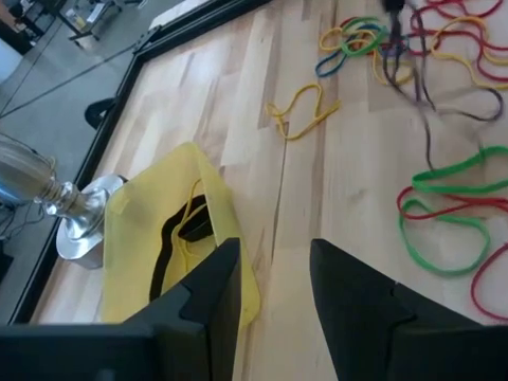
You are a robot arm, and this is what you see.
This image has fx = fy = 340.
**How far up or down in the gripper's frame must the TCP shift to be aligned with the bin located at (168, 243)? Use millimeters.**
It's 125 millimeters down in the gripper's frame.

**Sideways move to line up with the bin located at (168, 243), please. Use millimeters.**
95 millimeters to the left, roughly.

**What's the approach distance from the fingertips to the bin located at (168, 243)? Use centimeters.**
24 centimeters ahead.

